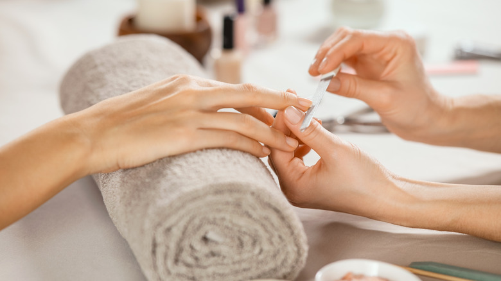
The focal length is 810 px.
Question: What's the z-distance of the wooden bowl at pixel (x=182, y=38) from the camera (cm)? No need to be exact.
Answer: approximately 82 cm

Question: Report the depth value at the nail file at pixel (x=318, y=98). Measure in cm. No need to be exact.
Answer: approximately 56 cm

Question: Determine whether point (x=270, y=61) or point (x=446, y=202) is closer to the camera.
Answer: point (x=446, y=202)

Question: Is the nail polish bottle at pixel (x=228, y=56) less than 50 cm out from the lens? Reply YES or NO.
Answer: NO

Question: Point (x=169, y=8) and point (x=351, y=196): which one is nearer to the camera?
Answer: point (x=351, y=196)

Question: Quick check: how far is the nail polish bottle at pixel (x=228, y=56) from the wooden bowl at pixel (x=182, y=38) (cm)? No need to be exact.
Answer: approximately 6 cm

